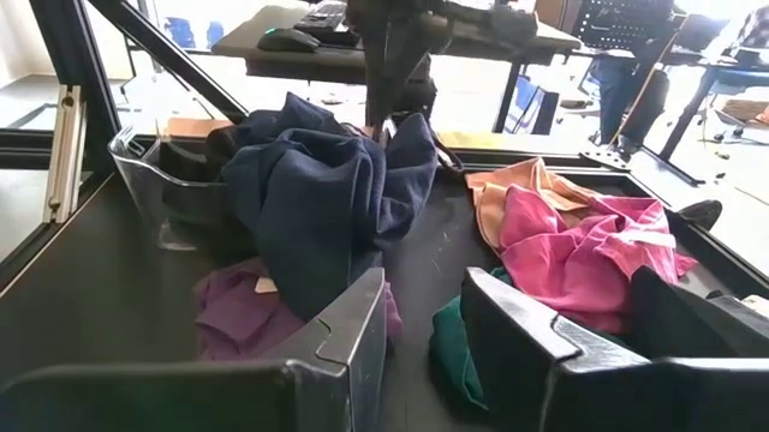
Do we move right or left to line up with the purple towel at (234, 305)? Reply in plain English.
I'd say left.
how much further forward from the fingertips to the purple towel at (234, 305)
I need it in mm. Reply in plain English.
Looks like 153 millimetres.
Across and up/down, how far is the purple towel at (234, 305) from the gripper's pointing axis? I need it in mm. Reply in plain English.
It's 128 millimetres left and 109 millimetres down in the gripper's frame.
